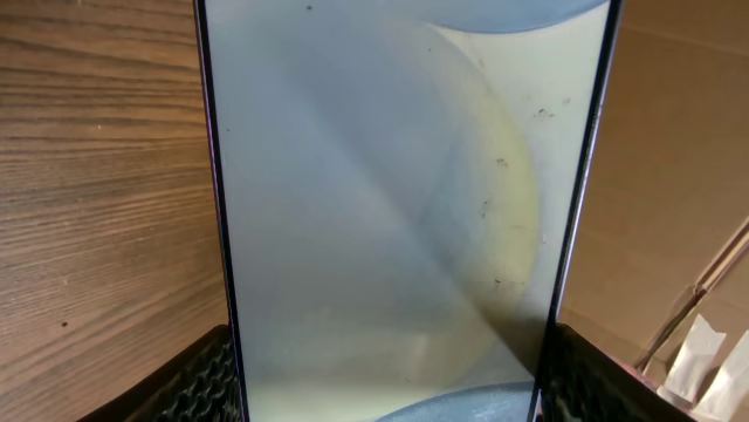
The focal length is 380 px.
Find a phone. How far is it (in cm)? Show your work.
Position in the image: (402, 111)
Endpoints: (218, 211), (578, 211)
Span in the image = 578 - 218 = 360 px
True span ~ 7.6 cm
Distance = focal length * true span / span in the image = 380 * 7.6 / 360 = 8.0 cm
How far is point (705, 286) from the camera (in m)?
0.701
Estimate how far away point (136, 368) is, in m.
0.283
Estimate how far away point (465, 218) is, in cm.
8.1
